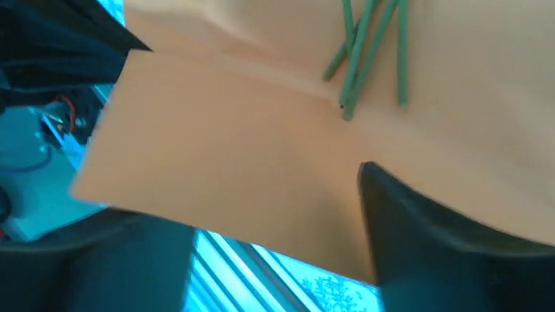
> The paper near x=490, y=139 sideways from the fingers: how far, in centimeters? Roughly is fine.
11 cm to the right
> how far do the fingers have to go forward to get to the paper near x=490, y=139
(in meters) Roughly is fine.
0.04 m
